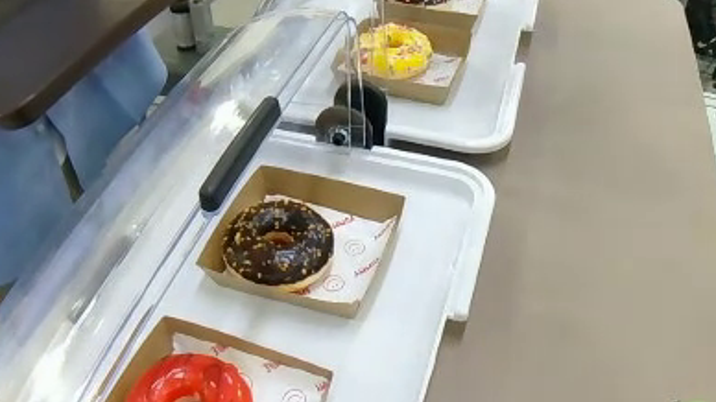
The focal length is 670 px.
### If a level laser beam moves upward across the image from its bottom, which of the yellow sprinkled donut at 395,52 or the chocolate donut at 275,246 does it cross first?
the chocolate donut

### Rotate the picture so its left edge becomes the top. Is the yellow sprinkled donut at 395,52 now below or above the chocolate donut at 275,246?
below

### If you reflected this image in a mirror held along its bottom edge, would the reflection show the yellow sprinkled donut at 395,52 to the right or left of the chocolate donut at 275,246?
right

